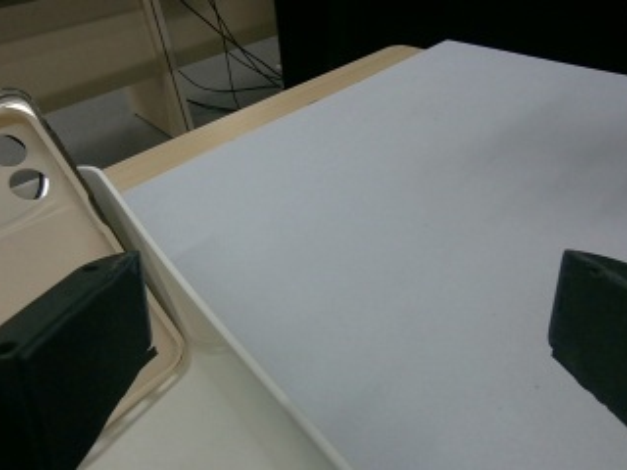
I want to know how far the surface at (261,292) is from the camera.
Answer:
About 29.3 cm.
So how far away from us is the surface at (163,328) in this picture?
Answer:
About 25.0 cm.
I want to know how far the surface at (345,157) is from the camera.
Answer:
About 41.9 cm.
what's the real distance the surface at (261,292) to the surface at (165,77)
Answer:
About 158.5 cm.
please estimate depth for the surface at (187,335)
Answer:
About 25.1 cm.
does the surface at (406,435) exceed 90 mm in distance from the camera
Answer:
Yes.
